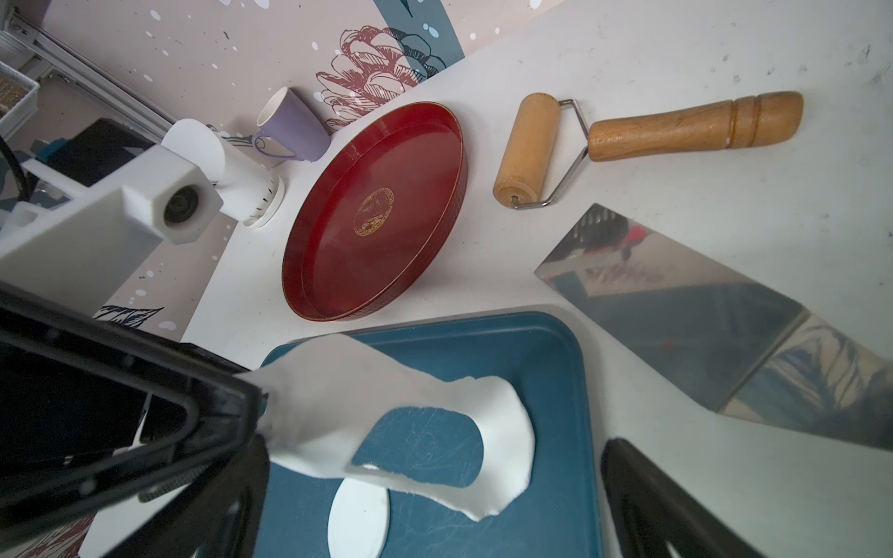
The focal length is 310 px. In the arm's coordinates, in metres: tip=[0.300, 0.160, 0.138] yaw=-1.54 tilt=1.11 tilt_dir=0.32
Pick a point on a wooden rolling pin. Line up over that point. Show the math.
Wooden rolling pin: at (758, 121)
Spot straight below the gripper: (557, 472)
Offset right in the image ≈ 0.157 m
Offset up in the image ≈ 0.167 m
Image right, in the arm's axes = (cos(yaw), sin(yaw)) = (cos(-1.54), sin(-1.54)) = (0.031, -1.000)
Image up, in the arm's axes = (-sin(yaw), cos(yaw)) = (1.000, 0.031)
Move = offset right × image right + offset up × image up = 0.157 × (0.031, -1.000) + 0.167 × (1.000, 0.031) = (0.172, -0.152) m
Target = tip + move = (0.300, 0.160) + (0.172, -0.152) = (0.472, 0.008) m
Length of the move = √(0.172² + (-0.152)²) = 0.230 m
Lined up before moving (within 0.02 m)? 0.230 ≥ 0.02, so no
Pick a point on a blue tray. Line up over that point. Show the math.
Blue tray: at (522, 347)
Spot straight below the gripper: (557, 472)
Offset right in the image ≈ -0.012 m
Offset up in the image ≈ 0.074 m
Image right, in the arm's axes = (cos(yaw), sin(yaw)) = (cos(-1.54), sin(-1.54)) = (0.031, -1.000)
Image up, in the arm's axes = (-sin(yaw), cos(yaw)) = (1.000, 0.031)
Move = offset right × image right + offset up × image up = -0.012 × (0.031, -1.000) + 0.074 × (1.000, 0.031) = (0.074, 0.014) m
Target = tip + move = (0.300, 0.160) + (0.074, 0.014) = (0.374, 0.174) m
Length of the move = √(0.074² + 0.014²) = 0.075 m
Lined up before moving (within 0.02 m)? 0.075 ≥ 0.02, so no
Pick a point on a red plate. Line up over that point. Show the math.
Red plate: at (376, 217)
Spot straight below the gripper: (557, 472)
Offset right in the image ≈ -0.184 m
Offset up in the image ≈ 0.271 m
Image right, in the arm's axes = (cos(yaw), sin(yaw)) = (cos(-1.54), sin(-1.54)) = (0.031, -1.000)
Image up, in the arm's axes = (-sin(yaw), cos(yaw)) = (1.000, 0.031)
Move = offset right × image right + offset up × image up = -0.184 × (0.031, -1.000) + 0.271 × (1.000, 0.031) = (0.265, 0.192) m
Target = tip + move = (0.300, 0.160) + (0.265, 0.192) = (0.565, 0.352) m
Length of the move = √(0.265² + 0.192²) = 0.327 m
Lined up before moving (within 0.02 m)? 0.327 ≥ 0.02, so no
